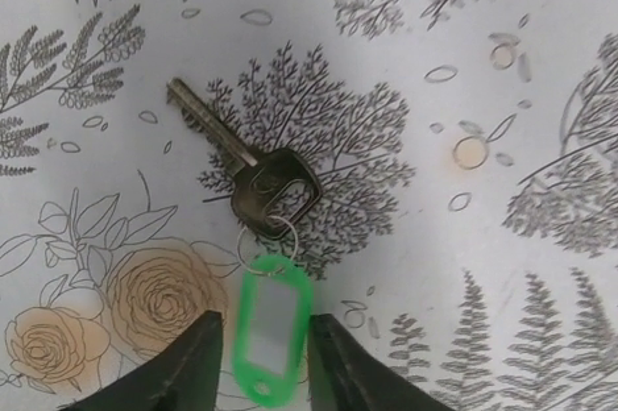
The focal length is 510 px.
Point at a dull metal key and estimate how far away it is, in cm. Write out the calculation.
Position in the image: (266, 177)
Endpoints: (167, 89), (301, 217)
Span in the image = sqrt((301 - 167)^2 + (217 - 89)^2) = 185 px
Actual span: about 5.1 cm
Depth = focal length * actual span / span in the image = 510 * 5.1 / 185 = 14.1 cm
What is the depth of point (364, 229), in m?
0.148
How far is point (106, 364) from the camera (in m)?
0.163
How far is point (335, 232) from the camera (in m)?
0.148
